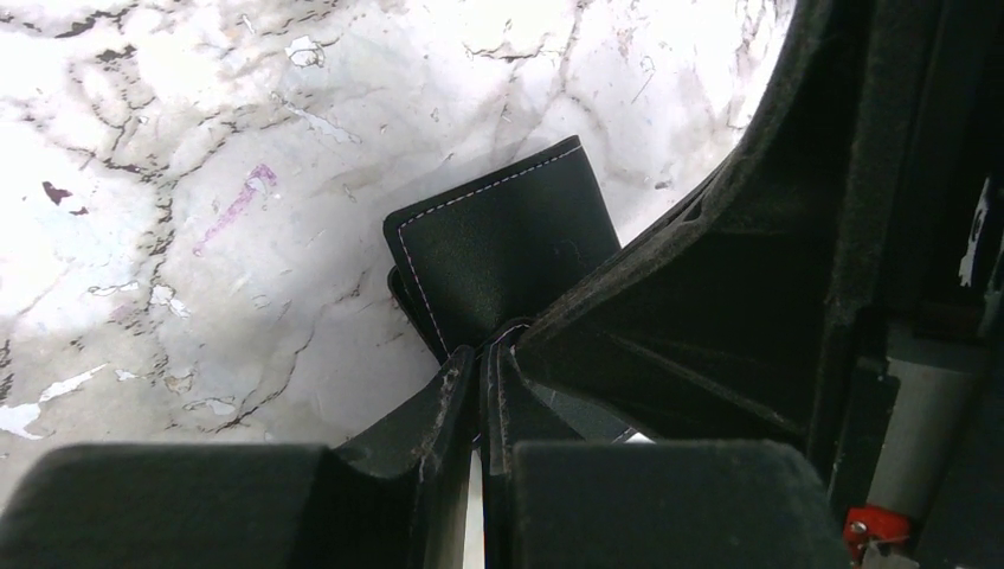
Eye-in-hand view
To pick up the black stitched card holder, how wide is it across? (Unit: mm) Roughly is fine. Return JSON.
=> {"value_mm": 45}
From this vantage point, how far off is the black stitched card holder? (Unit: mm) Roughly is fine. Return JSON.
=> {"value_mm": 154}
